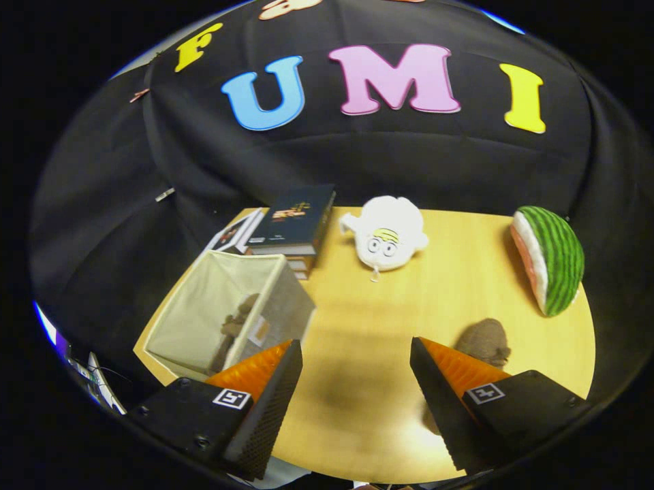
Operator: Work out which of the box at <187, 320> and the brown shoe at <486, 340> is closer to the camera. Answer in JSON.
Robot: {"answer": "brown shoe"}
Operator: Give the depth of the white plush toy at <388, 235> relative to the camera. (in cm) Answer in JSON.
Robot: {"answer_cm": 44.2}
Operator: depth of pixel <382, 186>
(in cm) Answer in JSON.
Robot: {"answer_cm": 73.7}
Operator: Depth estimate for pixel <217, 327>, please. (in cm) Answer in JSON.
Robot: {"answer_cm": 42.5}
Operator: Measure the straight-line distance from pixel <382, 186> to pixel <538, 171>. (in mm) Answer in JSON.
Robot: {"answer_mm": 599}
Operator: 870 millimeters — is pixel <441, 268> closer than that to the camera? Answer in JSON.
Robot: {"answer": true}
